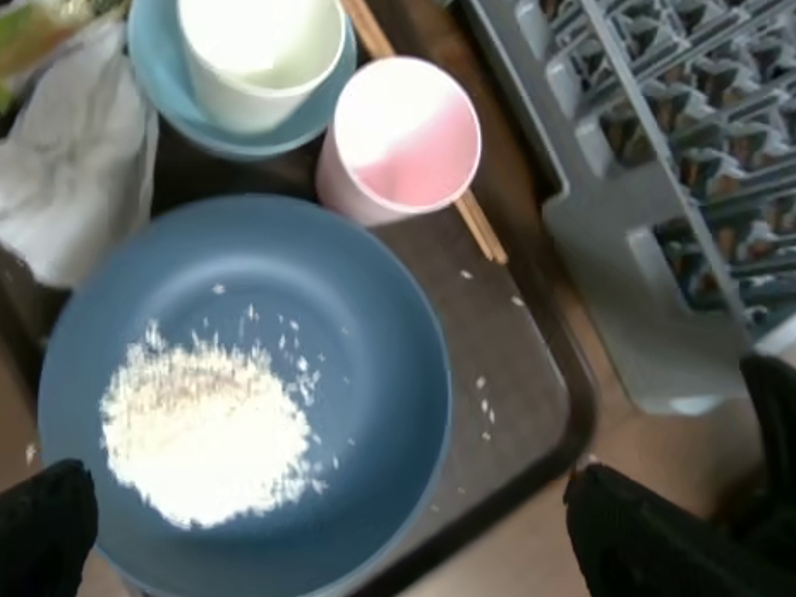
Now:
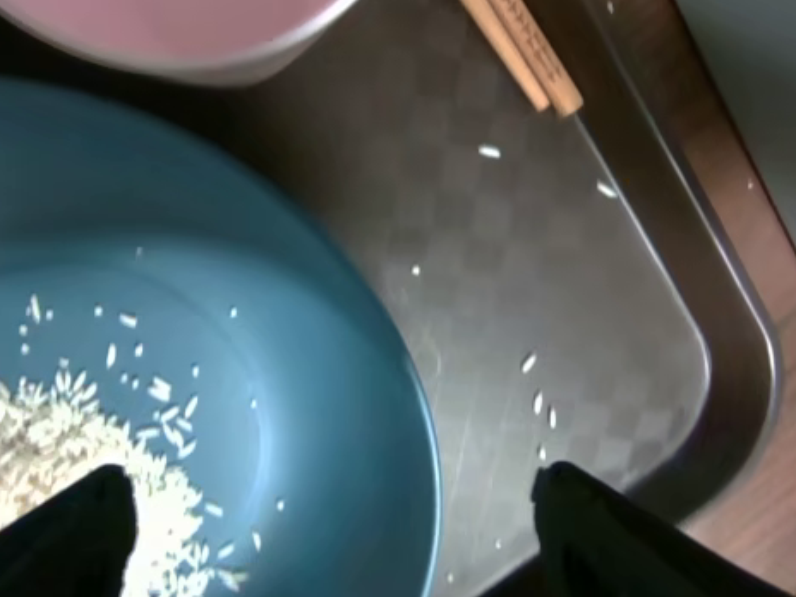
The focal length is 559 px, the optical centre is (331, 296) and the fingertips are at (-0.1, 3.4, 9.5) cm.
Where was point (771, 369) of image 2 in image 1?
[597, 402]
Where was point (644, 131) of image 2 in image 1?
[533, 277]
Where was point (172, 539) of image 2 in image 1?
[292, 452]
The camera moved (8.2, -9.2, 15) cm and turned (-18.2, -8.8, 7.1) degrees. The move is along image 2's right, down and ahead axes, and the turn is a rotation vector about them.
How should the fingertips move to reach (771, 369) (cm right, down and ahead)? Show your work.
Match in image 1: (597, 402)
Lens distortion: small
Without the rotation = (597, 402) rotated by (18.2, 8.8, -7.1) degrees = (713, 182)
Disparity in y = 182 - 369 = -187 px
Pixels from centre = 182 - 296 = -114 px
Depth = (focal length * move down - pixels from centre * move ahead) / disparity = (559 * (-9.2) - (-114) * 15) / (-187) = (-5142.8 - (-1710)) / (-187) = -3432.8 / (-187) = 18.4 cm
Right of the camera ~ 14.7 cm
Down from the camera ~ 2.4 cm
From the fingertips = (right, down, depth) - fingertips = (14.7, 2.4, 18.4) - (-0.1, 3.4, 9.5) = (14.8, -1.0, 8.9) cm
Would closing now pinch that exact spot? no
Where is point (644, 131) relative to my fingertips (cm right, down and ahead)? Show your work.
Match in image 1: (533, 277)
Lens distortion: small
Without the rotation = (533, 277) rotated by (18.2, 8.8, -7.1) degrees = (641, 47)
Disparity in y = 47 - 131 = -84 px
Pixels from centre = 47 - 296 = -249 px
Depth = (focal length * move down - pixels from centre * move ahead) / disparity = (559 * (-9.2) - (-249) * 15) / (-84) = (-5142.8 - (-3735)) / (-84) = -1407.8 / (-84) = 16.8 cm
Right of the camera = (x - centre x) * depth / focal length = (644 - 331) * 16.8 / 559 = 9.4 cm
Down from the camera = (y - centre y) * depth / focal length = (131 - 296) * 16.8 / 559 = -5.0 cm
From the fingertips = (right, down, depth) - fingertips = (9.4, -5.0, 16.8) - (-0.1, 3.4, 9.5) = (9.5, -8.4, 7.3) cm
Would closing now pinch that exact spot? no
